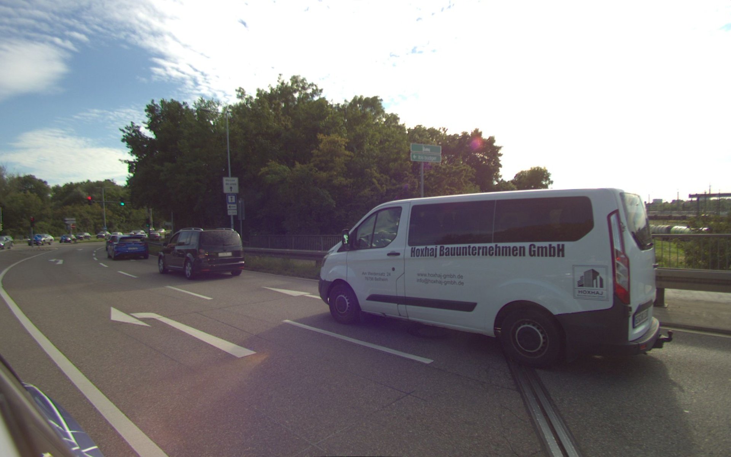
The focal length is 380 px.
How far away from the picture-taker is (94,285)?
11.3 metres

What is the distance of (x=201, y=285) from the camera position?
11214 mm

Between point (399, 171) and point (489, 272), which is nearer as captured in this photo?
point (489, 272)

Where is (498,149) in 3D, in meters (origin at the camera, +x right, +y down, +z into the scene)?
(18.95, -10.41, 52.02)

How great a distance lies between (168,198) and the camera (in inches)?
1218

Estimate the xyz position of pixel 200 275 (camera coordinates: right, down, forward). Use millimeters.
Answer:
(-4838, 1417, 11522)

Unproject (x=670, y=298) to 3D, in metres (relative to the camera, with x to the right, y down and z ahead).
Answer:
(2.89, 0.64, 3.53)

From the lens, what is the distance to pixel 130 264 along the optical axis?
19.7 m

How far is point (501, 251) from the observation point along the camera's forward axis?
4.28 m

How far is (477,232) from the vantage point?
14.9 feet

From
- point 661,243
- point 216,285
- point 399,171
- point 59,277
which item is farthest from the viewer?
point 399,171

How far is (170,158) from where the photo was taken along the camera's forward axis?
30729mm

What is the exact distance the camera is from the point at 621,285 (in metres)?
3.53

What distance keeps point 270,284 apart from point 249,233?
19481 mm

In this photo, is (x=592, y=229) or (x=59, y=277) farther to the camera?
(x=59, y=277)

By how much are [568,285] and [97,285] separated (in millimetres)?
12543

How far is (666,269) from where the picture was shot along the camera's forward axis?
349 cm

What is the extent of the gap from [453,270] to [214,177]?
26.3 metres

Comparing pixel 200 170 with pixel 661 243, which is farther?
pixel 200 170

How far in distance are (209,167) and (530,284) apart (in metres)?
27.8

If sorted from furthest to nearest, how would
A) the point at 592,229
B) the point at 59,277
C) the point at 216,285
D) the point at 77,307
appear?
the point at 59,277 > the point at 216,285 > the point at 77,307 > the point at 592,229

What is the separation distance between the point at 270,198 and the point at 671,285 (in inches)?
969

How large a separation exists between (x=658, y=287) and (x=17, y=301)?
11766 mm
